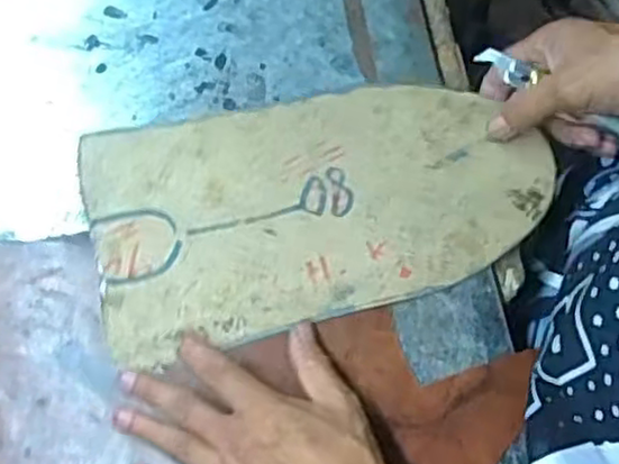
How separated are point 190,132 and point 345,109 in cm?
10.6

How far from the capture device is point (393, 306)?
19.02 inches

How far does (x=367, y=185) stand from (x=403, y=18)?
13.0 centimetres

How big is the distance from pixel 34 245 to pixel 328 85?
22.2 centimetres

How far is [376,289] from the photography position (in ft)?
1.588

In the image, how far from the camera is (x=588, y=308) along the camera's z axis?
0.377 m

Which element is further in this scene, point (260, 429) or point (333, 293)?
point (333, 293)

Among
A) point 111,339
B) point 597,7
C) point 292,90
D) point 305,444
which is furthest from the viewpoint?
point 597,7

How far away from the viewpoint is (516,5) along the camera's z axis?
5.764ft

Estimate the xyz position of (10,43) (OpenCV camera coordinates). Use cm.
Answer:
(-20.9, -13.2, 54.2)

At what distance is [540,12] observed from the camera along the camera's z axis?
67.98 inches

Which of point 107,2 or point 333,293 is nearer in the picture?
point 333,293

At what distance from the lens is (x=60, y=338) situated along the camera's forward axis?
0.474m

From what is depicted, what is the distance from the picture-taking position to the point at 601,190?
21.42 inches

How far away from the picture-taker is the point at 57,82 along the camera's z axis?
53.3cm

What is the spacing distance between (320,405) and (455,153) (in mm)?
192

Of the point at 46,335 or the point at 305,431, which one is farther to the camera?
the point at 46,335

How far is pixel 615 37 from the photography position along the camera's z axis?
440 mm

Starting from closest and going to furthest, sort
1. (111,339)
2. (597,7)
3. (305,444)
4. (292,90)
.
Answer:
(305,444) → (111,339) → (292,90) → (597,7)

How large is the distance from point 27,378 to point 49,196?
4.75 inches

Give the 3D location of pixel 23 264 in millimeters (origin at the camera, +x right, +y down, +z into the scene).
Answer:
(-182, 21, 490)

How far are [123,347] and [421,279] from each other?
0.191 metres

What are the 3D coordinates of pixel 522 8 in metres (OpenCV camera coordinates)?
(0.489, -0.511, 1.755)
